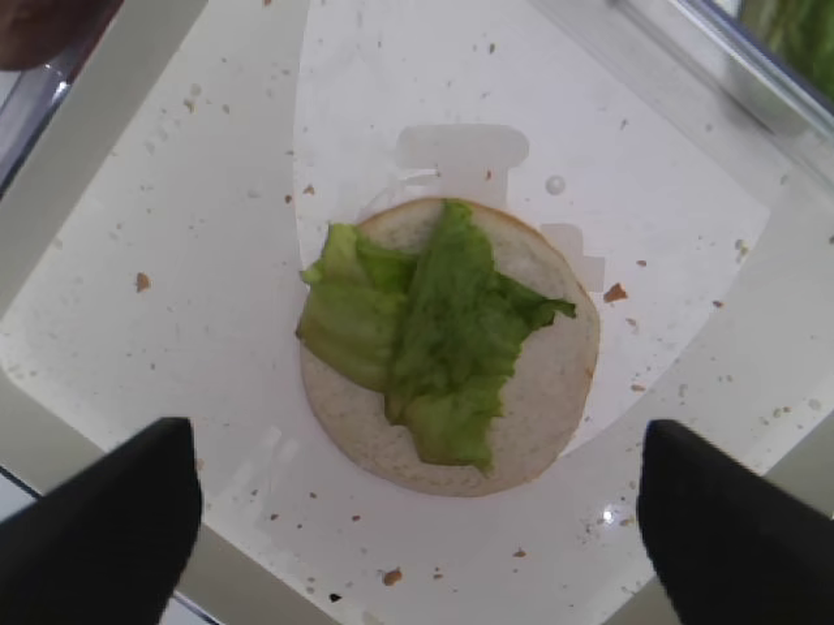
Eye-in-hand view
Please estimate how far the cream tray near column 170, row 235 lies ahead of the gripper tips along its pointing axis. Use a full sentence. Depth-wise, along the approach, the cream tray near column 170, row 235 lies in front of the fingers by 4.1 in.
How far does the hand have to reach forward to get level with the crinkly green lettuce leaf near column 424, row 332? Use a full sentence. In the pointing direction, the distance still to close between the jaws and the crinkly green lettuce leaf near column 424, row 332 is 2.7 in.
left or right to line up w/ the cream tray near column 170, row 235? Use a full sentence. The cream tray near column 170, row 235 lies to the gripper's left.
